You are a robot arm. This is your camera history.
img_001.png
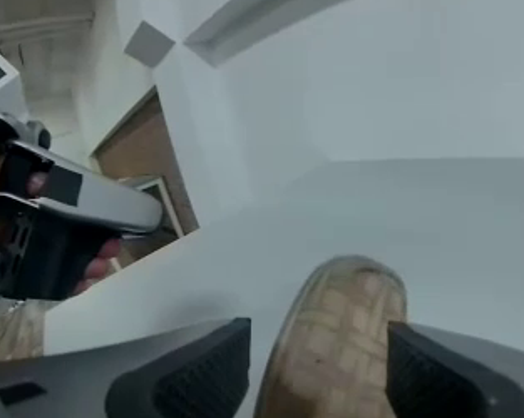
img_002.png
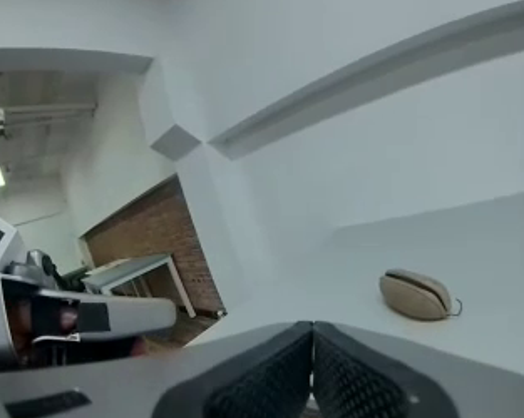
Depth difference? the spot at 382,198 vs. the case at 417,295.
78.7cm.
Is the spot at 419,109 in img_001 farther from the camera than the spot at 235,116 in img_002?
No.
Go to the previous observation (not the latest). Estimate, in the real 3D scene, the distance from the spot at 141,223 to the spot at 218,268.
31.9cm.
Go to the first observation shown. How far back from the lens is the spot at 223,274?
43.4cm.
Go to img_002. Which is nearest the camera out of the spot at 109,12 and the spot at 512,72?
The spot at 512,72.
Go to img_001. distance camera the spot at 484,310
19.6cm.
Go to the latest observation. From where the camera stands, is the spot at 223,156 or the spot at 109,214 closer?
The spot at 223,156.
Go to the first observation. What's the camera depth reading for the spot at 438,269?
28.0cm.
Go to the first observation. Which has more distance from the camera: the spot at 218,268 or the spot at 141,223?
The spot at 218,268.
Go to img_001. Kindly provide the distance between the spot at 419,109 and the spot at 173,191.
234.3cm.
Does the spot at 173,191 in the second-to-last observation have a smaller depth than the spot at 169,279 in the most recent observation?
Yes.
